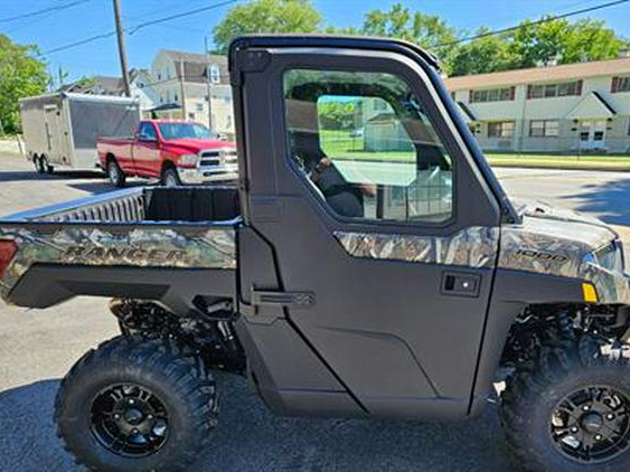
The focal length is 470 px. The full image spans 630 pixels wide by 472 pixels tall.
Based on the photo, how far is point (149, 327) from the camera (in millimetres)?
3140

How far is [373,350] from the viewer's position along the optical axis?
229 centimetres

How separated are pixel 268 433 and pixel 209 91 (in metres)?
47.3

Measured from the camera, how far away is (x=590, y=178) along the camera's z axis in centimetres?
1683

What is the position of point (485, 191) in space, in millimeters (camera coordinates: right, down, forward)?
(769, -200, 2112)

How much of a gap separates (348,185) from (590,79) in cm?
4208

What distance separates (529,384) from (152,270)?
196 cm

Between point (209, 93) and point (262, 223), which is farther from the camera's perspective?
point (209, 93)

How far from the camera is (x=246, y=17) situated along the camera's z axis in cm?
6680

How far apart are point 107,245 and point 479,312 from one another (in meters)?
1.86

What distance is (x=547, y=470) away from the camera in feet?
7.57

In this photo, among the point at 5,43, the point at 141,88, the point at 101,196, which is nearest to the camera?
the point at 101,196

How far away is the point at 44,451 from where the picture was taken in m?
2.80

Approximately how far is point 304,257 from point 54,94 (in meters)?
18.6

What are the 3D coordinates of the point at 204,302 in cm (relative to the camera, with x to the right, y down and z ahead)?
(-58, 35, 249)

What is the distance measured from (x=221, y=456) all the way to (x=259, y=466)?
24 centimetres

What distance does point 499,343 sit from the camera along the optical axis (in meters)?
2.25

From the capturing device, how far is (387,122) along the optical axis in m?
2.27

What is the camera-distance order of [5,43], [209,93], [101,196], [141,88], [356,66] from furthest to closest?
[5,43]
[141,88]
[209,93]
[101,196]
[356,66]

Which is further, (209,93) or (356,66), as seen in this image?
(209,93)

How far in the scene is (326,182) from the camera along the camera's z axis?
228cm

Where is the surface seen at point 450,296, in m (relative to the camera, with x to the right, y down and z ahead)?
(0.63, 0.28, 2.19)

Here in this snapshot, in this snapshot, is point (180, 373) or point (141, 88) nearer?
point (180, 373)
